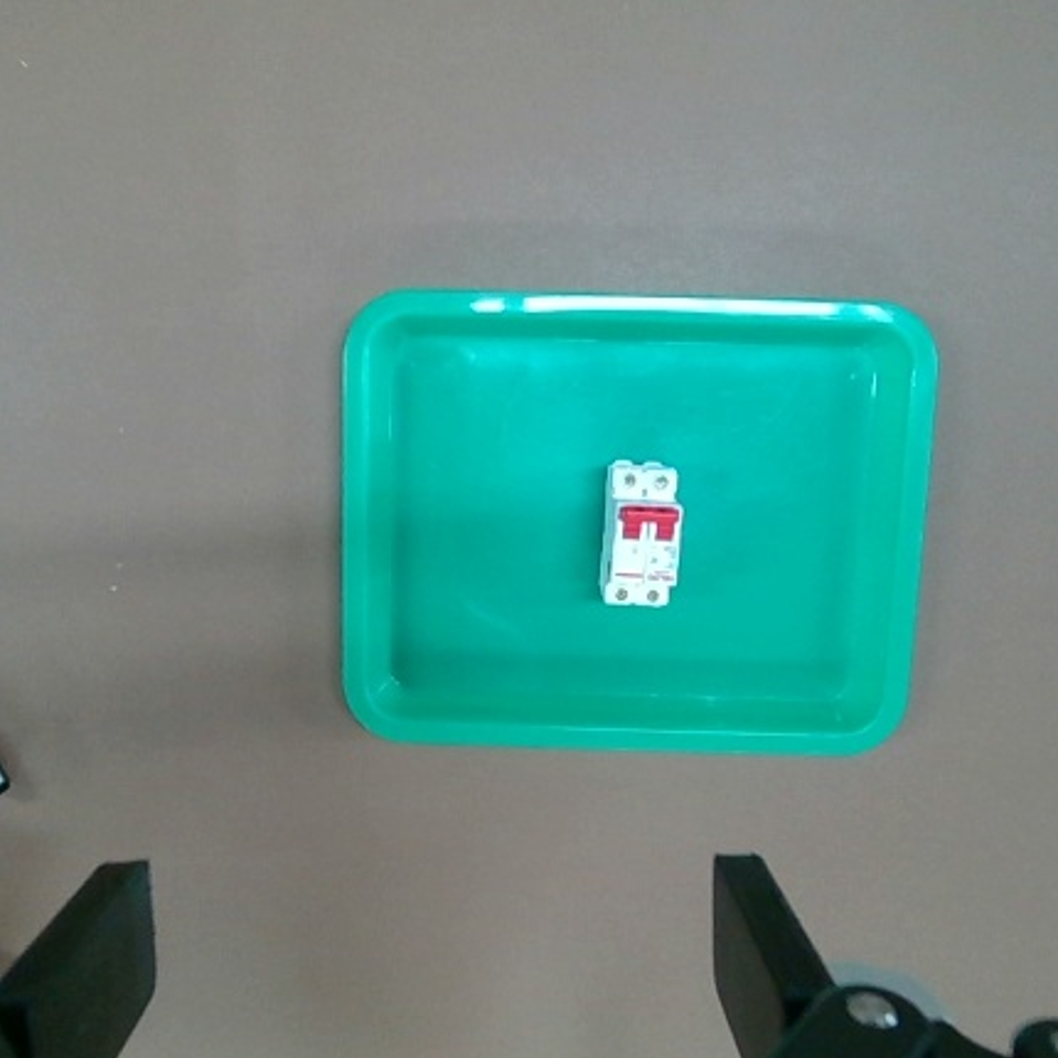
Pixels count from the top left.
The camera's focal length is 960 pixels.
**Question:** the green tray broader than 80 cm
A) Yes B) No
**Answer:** B

